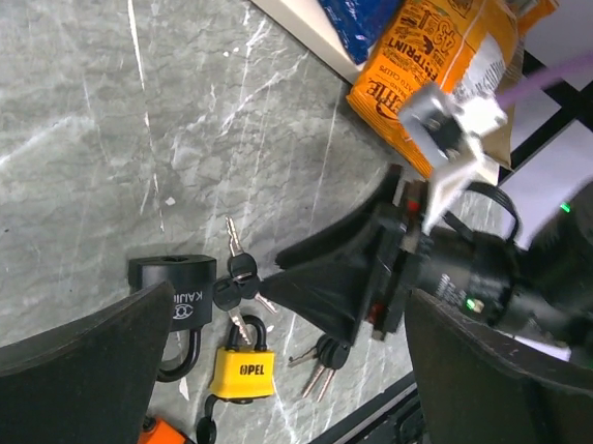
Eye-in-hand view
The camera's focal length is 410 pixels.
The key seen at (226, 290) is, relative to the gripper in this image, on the left.
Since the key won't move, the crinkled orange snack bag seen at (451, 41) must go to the left in the image to meet it.
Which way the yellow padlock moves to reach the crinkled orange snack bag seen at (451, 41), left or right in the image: right.
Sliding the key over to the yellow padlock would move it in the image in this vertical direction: down.
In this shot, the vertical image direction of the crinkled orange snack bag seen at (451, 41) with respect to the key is up.
